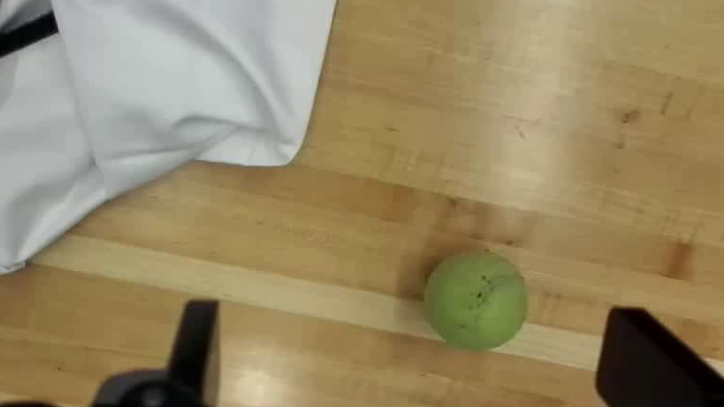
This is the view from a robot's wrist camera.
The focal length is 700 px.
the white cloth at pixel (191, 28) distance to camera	40 cm
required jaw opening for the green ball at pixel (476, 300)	7 cm
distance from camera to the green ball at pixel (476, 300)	43 cm
